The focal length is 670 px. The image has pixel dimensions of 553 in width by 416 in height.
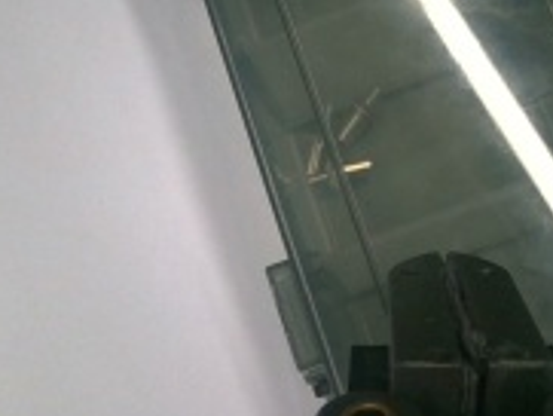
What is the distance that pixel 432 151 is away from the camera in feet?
0.567

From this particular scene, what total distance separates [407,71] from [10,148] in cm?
11.3

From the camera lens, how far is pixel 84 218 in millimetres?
191

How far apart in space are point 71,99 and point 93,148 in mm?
17

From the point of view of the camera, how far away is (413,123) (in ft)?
0.577

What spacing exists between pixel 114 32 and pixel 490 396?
0.164 metres

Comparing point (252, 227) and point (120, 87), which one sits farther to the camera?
point (120, 87)

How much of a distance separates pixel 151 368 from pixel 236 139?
0.065 meters

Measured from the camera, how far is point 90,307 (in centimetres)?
18.4

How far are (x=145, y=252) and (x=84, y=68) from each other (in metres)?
0.058

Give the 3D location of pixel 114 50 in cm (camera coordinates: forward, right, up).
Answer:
(20.3, -4.5, 4.4)

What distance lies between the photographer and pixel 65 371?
0.180m

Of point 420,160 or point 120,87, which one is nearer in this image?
point 420,160

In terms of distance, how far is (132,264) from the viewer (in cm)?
18.4

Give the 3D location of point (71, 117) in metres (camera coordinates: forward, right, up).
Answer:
(0.200, -0.056, 0.025)

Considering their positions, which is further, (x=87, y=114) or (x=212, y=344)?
(x=87, y=114)

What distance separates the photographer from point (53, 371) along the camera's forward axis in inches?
7.13

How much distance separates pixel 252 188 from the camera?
183 millimetres

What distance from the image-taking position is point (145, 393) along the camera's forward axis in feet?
0.571

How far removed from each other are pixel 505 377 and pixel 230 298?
10.7 cm

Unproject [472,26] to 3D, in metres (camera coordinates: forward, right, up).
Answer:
(0.178, 0.053, 0.049)
